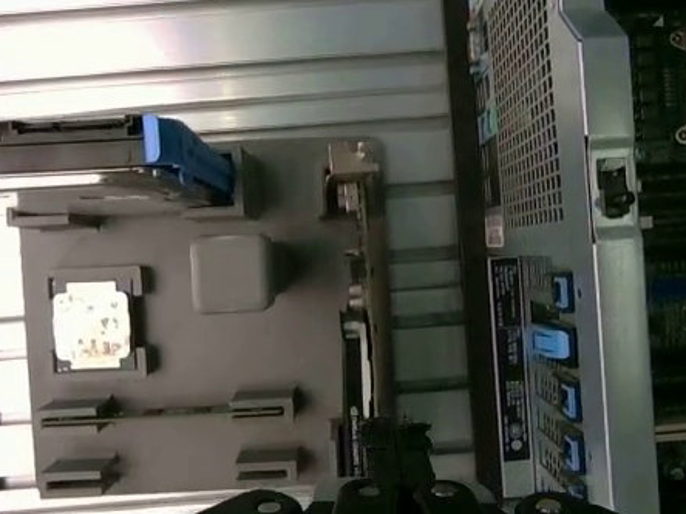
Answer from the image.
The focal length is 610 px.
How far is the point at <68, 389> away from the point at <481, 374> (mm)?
243 mm
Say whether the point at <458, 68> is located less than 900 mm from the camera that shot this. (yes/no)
yes
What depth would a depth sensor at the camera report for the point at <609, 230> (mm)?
199 mm
